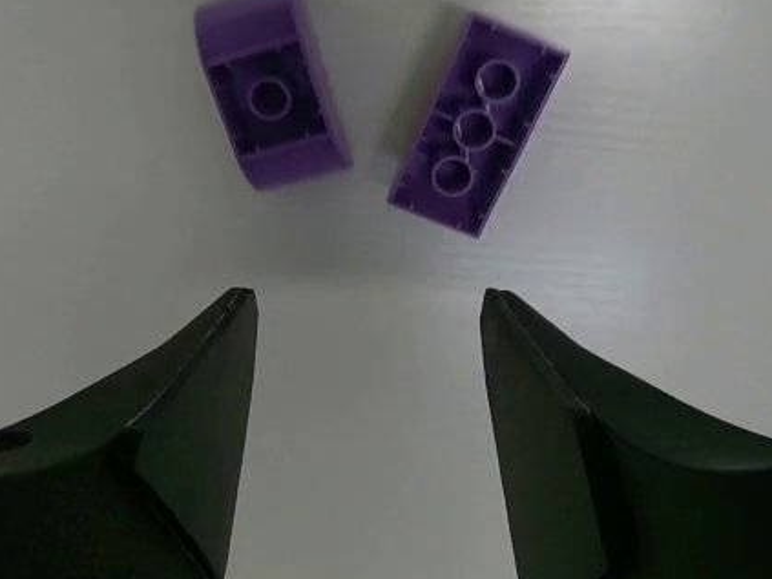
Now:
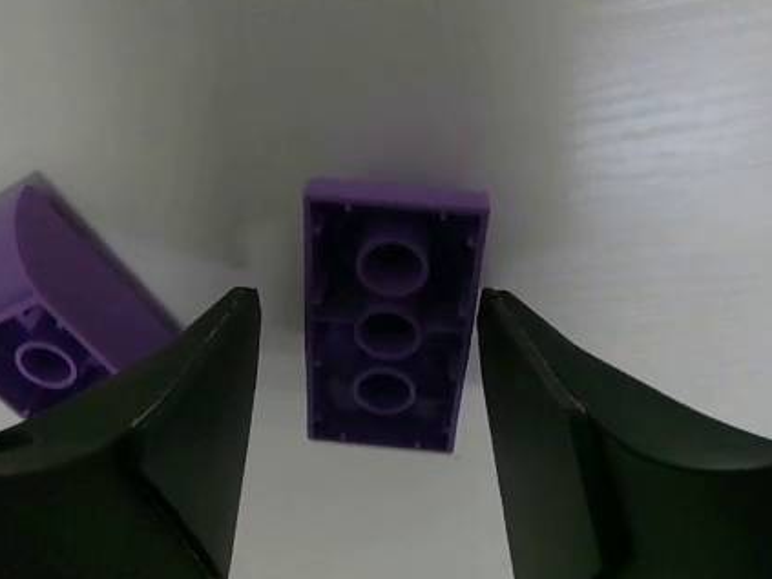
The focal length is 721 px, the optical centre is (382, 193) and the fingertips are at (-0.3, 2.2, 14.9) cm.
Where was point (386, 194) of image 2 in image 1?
[516, 28]
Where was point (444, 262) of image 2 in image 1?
[529, 86]
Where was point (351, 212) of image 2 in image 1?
[493, 32]
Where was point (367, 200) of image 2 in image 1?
[505, 28]
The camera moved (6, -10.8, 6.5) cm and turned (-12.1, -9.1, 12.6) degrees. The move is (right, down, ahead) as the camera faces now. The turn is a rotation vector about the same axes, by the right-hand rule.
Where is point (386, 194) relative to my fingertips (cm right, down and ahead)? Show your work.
In image 1: (516, 28)
Lens distortion: small
Corrected for the turn = (516, 28) rotated by (12.1, 9.1, -12.6) degrees = (592, -196)
Parallax in y = -196 - 194 = -390 px
Pixels from centre = -196 - 193 = -389 px
Depth = (focal length * move down - pixels from centre * move ahead) / parallax = (721 * (-10.8) - (-389) * 6.5) / (-390) = (-7786.8 - (-2528.5)) / (-390) = -5258.3 / (-390) = 13.5 cm
Right of the camera = (x - centre x) * depth / focal length = (386 - 382) * 13.5 / 721 = 0.1 cm
Down from the camera = (y - centre y) * depth / focal length = (194 - 193) * 13.5 / 721 = 0.0 cm
Offset = (right, down, depth) - fingertips = (0.1, 0.0, 13.5) - (-0.3, 2.2, 14.9) = (0.4, -2.2, -1.4) cm
Between the fingers? no
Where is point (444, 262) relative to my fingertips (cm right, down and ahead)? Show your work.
In image 1: (529, 86)
Lens distortion: small
Corrected for the turn = (529, 86) rotated by (12.1, 9.1, -12.6) degrees = (618, -132)
Parallax in y = -132 - 262 = -394 px
Pixels from centre = -132 - 193 = -325 px
Depth = (focal length * move down - pixels from centre * move ahead) / parallax = (721 * (-10.8) - (-325) * 6.5) / (-394) = (-7786.8 - (-2112.5)) / (-394) = -5674.3 / (-394) = 14.4 cm
Right of the camera = (x - centre x) * depth / focal length = (444 - 382) * 14.4 / 721 = 1.2 cm
Down from the camera = (y - centre y) * depth / focal length = (262 - 193) * 14.4 / 721 = 1.4 cm
Offset = (right, down, depth) - fingertips = (1.2, 1.4, 14.4) - (-0.3, 2.2, 14.9) = (1.5, -0.8, -0.5) cm
Between the fingers? yes
